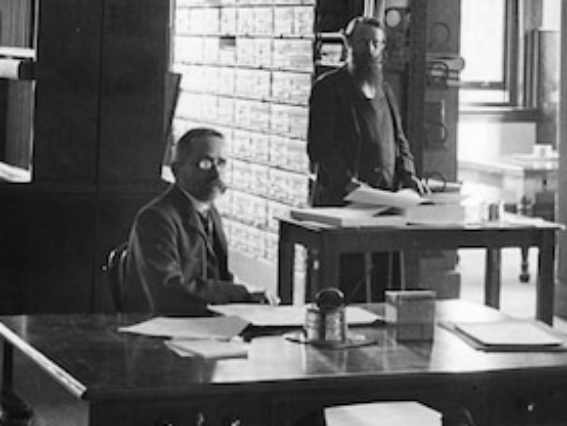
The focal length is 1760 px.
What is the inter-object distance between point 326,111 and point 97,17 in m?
1.30

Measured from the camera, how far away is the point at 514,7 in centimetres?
1326

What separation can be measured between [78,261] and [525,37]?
23.6 feet

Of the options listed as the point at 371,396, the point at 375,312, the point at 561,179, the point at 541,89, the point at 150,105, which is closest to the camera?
the point at 371,396

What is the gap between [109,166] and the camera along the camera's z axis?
21.9ft

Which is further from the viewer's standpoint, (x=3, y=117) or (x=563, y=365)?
(x=3, y=117)

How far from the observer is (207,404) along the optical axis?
12.5 feet

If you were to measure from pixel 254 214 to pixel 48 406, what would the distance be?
19.7 ft

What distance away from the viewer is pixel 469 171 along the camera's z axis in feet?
38.9

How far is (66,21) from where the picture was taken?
6578 millimetres

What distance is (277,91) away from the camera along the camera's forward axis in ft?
31.1

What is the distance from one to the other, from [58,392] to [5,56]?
3.30 metres

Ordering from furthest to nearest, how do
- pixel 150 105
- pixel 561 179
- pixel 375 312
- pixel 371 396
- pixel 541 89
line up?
pixel 541 89, pixel 561 179, pixel 150 105, pixel 375 312, pixel 371 396

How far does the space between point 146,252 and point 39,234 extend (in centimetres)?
174

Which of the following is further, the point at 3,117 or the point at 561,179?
the point at 561,179

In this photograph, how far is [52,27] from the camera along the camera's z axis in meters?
6.57

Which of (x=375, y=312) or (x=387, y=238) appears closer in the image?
(x=375, y=312)

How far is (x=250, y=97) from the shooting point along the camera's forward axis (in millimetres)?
9941

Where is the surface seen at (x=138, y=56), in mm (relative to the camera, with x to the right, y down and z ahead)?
(-548, -592, 6668)

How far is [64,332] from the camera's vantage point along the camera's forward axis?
4.38 meters

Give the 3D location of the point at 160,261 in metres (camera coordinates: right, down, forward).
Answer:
(-0.35, 0.14, 4.99)

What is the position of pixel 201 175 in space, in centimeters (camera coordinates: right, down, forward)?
(-23, -11, 504)

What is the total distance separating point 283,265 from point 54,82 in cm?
138
